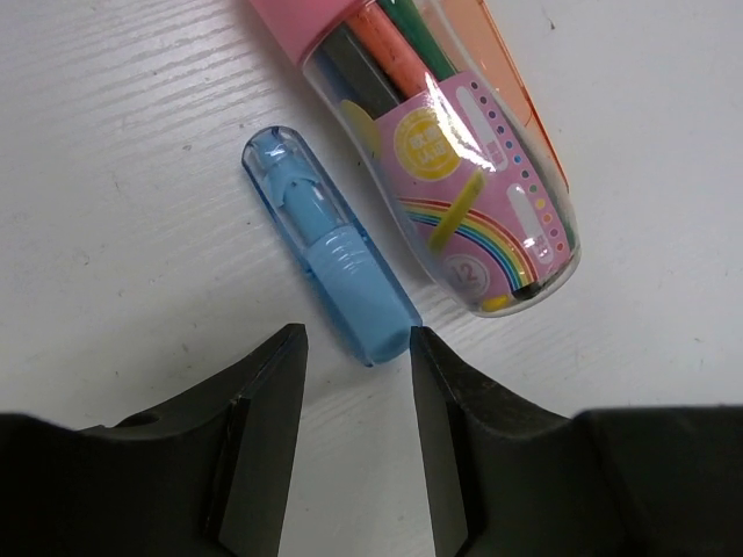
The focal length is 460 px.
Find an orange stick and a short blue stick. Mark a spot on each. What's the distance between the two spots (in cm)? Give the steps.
Orange stick: at (511, 70), depth ~ 15.0 cm
Short blue stick: at (331, 248), depth ~ 14.1 cm
Offset across the image ~ 8.4 cm
Depth offset = 15.0 - 14.1 = 0.9 cm
Straight-line distance = sqrt(offset across the image**2 + depth offset**2) = sqrt(8.4**2 + 0.9**2) = 8.4 cm
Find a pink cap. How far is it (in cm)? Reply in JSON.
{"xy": [304, 19], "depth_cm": 10.7}
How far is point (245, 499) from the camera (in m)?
0.08
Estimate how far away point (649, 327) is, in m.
0.20
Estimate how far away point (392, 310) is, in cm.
14.8
